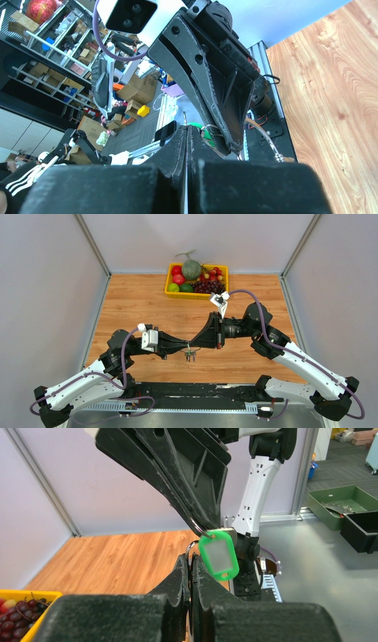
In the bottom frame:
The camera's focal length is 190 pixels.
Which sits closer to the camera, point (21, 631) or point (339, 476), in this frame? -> point (21, 631)
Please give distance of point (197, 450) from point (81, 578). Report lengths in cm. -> 67.8cm
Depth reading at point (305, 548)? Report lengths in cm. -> 63.7cm
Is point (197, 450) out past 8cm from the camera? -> yes
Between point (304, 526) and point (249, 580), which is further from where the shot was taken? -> point (304, 526)
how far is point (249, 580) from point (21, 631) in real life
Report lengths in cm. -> 58.6cm
